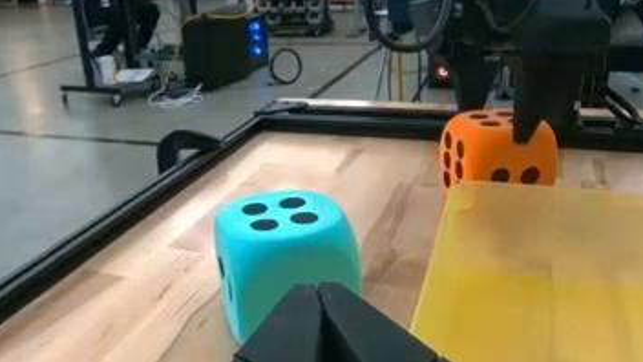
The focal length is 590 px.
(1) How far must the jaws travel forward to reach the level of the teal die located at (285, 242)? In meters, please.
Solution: 0.220 meters
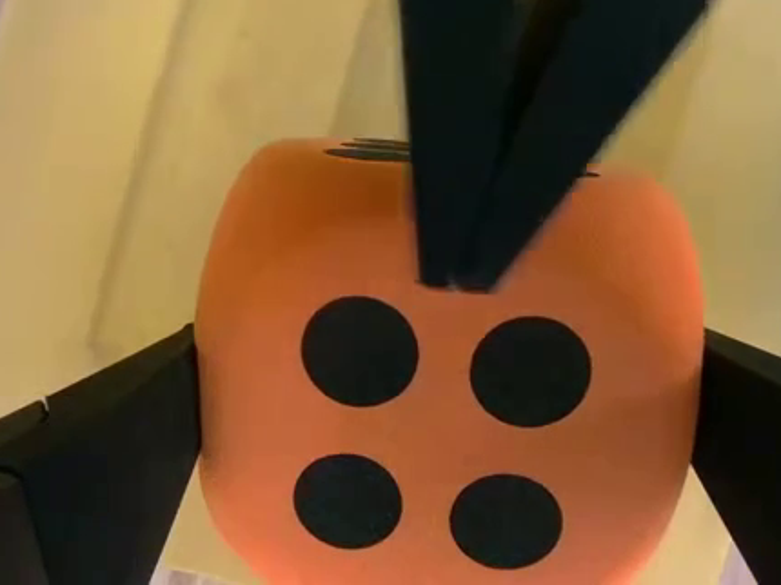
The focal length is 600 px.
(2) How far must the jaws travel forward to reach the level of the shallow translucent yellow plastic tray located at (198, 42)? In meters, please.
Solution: 0.105 meters
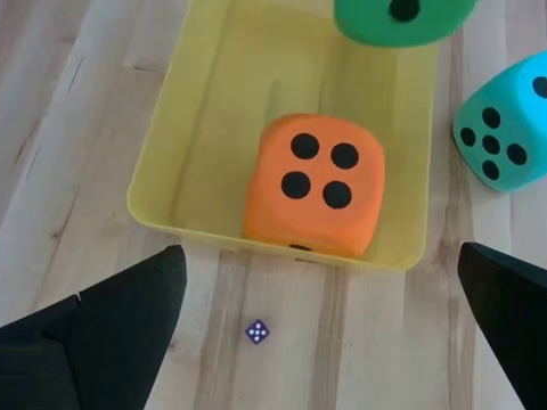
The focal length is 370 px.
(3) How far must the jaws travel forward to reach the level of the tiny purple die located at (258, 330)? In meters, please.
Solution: 0.124 meters
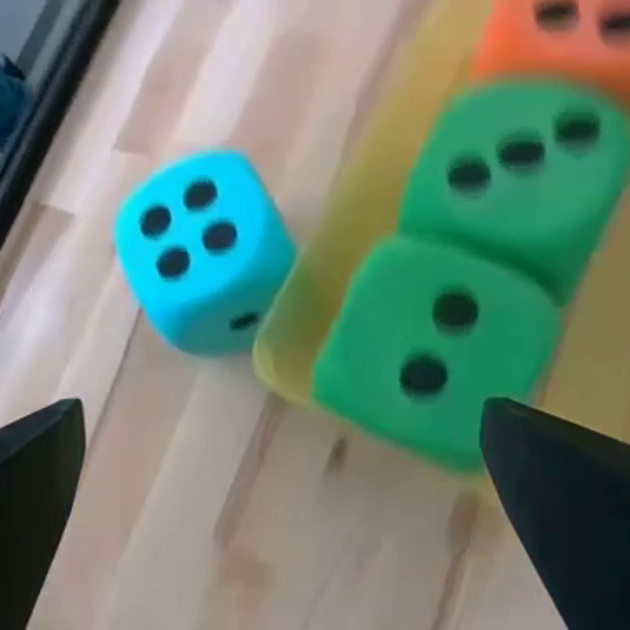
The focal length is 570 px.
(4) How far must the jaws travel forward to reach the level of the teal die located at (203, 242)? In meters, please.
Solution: 0.165 meters
